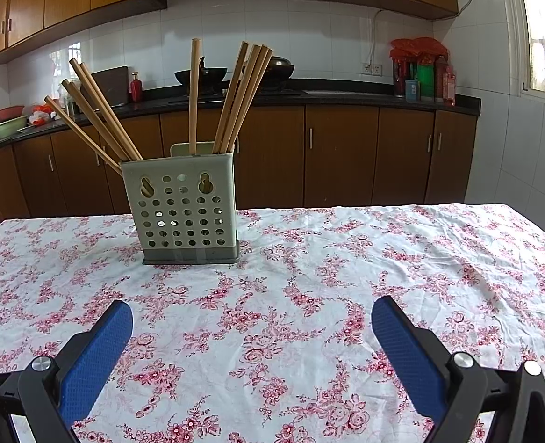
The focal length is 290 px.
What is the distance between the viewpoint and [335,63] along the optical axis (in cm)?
175.2

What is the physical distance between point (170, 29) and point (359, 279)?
200.9cm

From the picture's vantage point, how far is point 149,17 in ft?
4.928

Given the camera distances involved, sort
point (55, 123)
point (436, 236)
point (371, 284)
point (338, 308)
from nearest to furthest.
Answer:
point (338, 308) → point (371, 284) → point (436, 236) → point (55, 123)

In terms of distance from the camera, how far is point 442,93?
60.69 inches

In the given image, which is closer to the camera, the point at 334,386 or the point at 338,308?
the point at 334,386

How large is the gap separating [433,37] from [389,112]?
108.1 centimetres

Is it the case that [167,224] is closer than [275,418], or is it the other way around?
[275,418]

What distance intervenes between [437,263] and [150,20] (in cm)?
213.9

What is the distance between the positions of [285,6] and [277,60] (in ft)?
1.853

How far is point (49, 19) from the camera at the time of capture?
109.3 cm

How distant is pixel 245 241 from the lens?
40.7 cm

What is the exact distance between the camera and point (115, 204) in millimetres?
1521

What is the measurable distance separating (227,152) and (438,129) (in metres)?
1.598

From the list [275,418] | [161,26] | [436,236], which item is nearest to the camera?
[275,418]

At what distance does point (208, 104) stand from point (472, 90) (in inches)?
65.05

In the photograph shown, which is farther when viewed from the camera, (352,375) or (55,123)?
(55,123)

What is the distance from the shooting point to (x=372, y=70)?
1775 millimetres

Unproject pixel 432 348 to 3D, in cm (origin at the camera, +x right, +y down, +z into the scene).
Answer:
(5.1, 3.9, 7.4)

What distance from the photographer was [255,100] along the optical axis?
1334 mm

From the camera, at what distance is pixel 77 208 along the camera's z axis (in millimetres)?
1509

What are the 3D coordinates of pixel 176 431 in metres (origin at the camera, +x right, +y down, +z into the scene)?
(-0.067, 0.154, 0.162)

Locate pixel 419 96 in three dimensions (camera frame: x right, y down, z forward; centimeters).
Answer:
(99.3, -82.4, 161.8)
